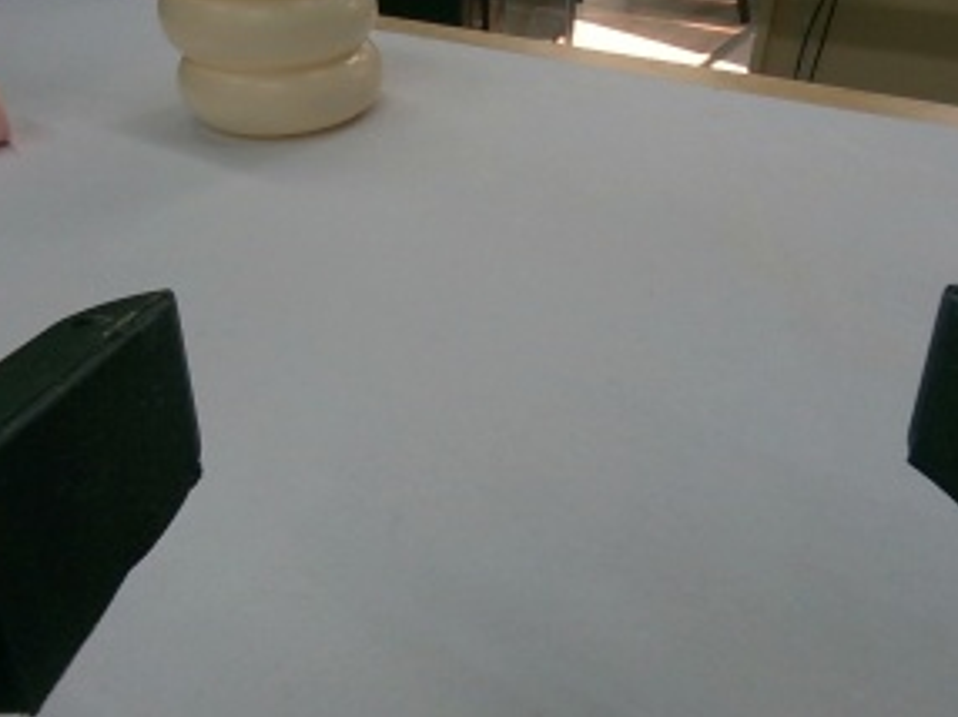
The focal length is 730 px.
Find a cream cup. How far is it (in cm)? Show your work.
Pixel: (269, 28)
Edge pixels: (165, 31), (370, 31)
Span in pixels = 370 - 165 = 205 px
True span: about 9.4 cm
Depth = focal length * true span / span in pixels = 730 * 9.4 / 205 = 33.5 cm
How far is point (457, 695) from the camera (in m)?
0.14
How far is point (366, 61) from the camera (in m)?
0.36
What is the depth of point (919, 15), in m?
1.29
